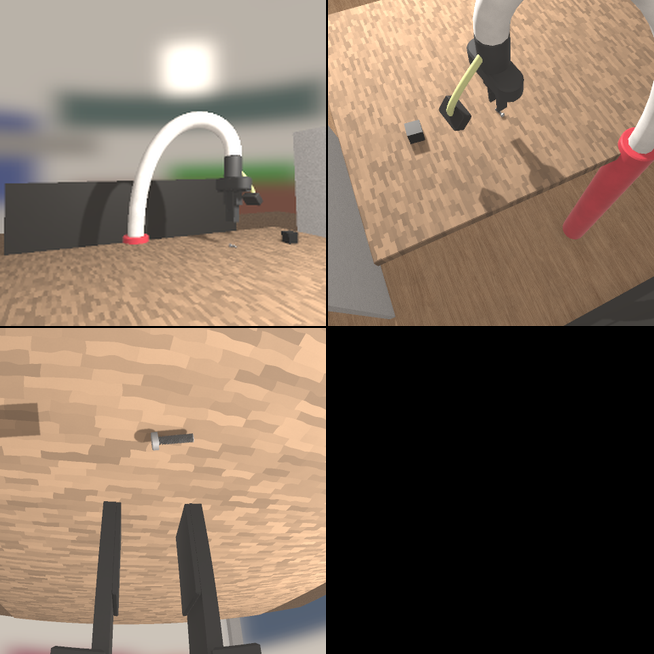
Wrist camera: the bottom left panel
Is the bolt located on the left relative to the gripper in this image?
Options: No | Yes
No
How far ahead of your fingertips is the bolt, counting only the way the gripper faces?
Options: 197 millimeters | 70 millimeters | 99 millimeters | 139 millimeters
70 millimeters
